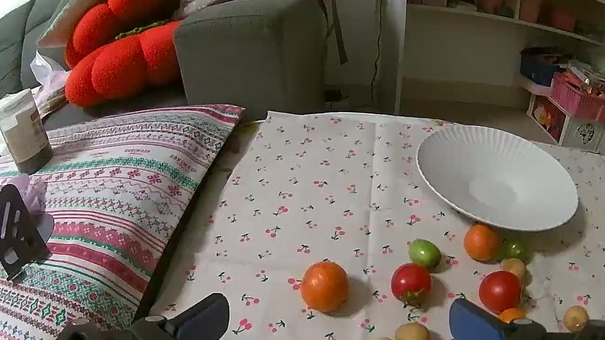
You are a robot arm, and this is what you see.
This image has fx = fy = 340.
**Question:** Teleop here, how wide is the large orange mandarin near (325, 286) so I can set the jaws in centimeters? A rough figure will do.
**Answer:** 4 cm

**Question:** In terms of depth, which comes first from the camera: the patterned cushion near (122, 178) or the red tomato near (500, 290)?
**Answer:** the red tomato

**Question:** how far between the patterned cushion near (122, 178) and the large orange mandarin near (325, 286)
Answer in centimeters. A rough figure will do.
**Answer:** 26 cm

**Question:** farther from camera: the green tomato near (422, 253) or the large orange mandarin near (325, 286)?
**Answer:** the green tomato

